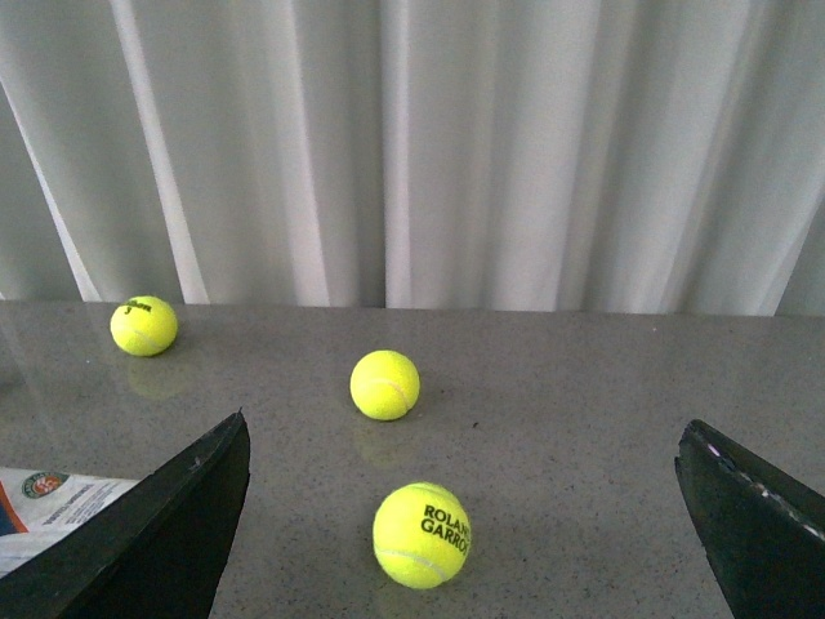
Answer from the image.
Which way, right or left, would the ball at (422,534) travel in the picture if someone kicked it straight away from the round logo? right
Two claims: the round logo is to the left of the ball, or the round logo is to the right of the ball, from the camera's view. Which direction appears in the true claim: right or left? left
